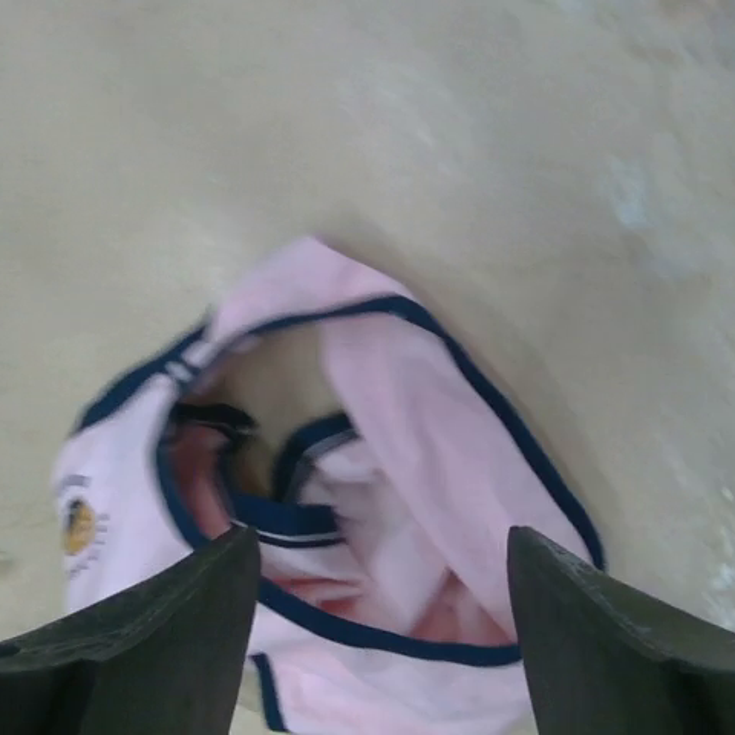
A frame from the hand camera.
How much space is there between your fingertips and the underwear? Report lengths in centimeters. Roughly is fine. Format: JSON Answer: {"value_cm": 8}
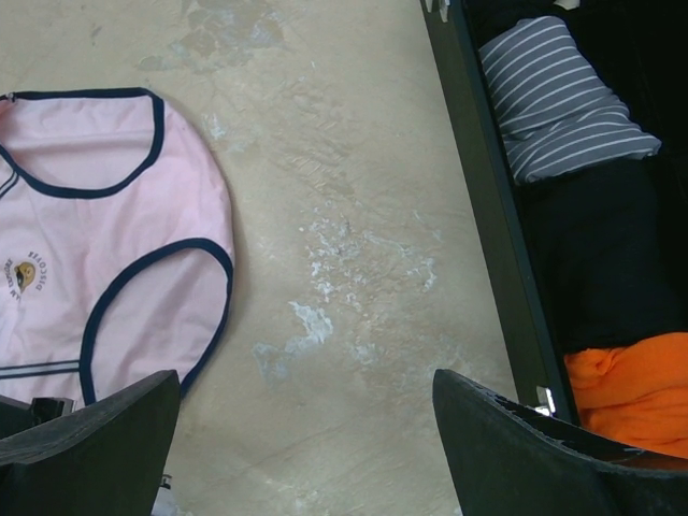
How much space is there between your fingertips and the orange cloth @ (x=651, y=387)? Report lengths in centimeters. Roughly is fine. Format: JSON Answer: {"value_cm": 17}
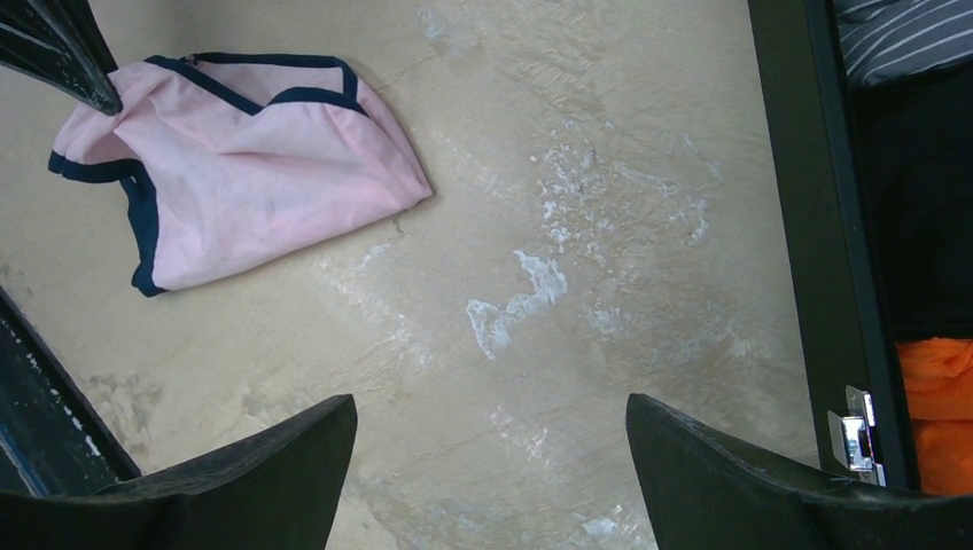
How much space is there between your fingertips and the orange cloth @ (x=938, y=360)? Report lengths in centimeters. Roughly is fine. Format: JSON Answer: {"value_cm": 14}
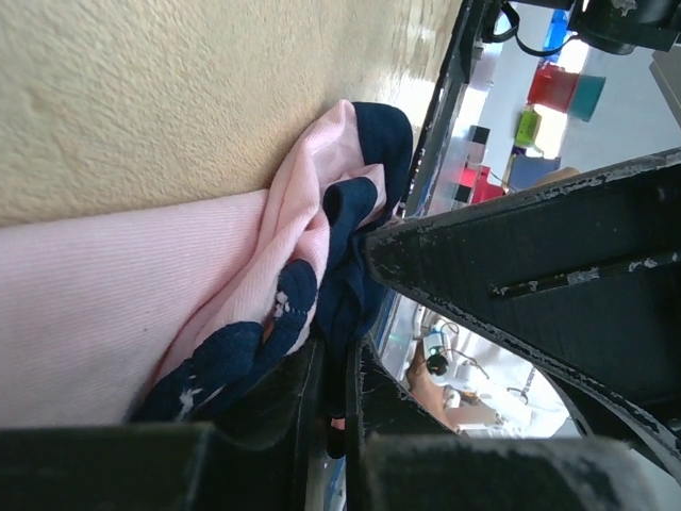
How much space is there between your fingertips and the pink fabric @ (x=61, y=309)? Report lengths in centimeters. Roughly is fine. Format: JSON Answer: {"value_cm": 10}
